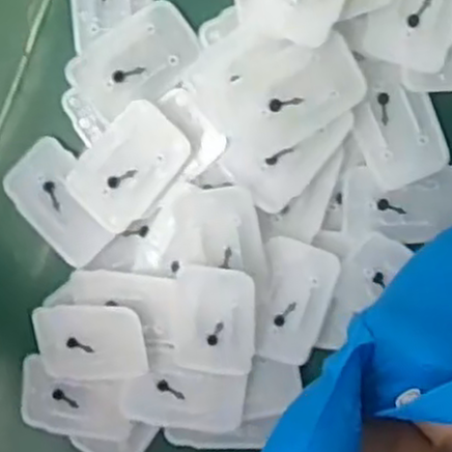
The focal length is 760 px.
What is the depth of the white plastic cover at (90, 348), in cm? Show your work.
Edge pixels: (36, 341), (145, 342)
Physical size ~ 6.2 cm
Apparent size = sqrt((145 - 36)**2 + (342 - 341)**2) = 109 px
Distance from the camera = focal length * physical size / apparent size = 760 * 6.2 / 109 = 43.2 cm
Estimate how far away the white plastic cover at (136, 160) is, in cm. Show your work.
Edge pixels: (173, 124), (88, 214)
Physical size ~ 6.8 cm
Apparent size = sqrt((173 - 88)**2 + (214 - 124)**2) = 124 px
Distance from the camera = focal length * physical size / apparent size = 760 * 6.8 / 124 = 41.7 cm
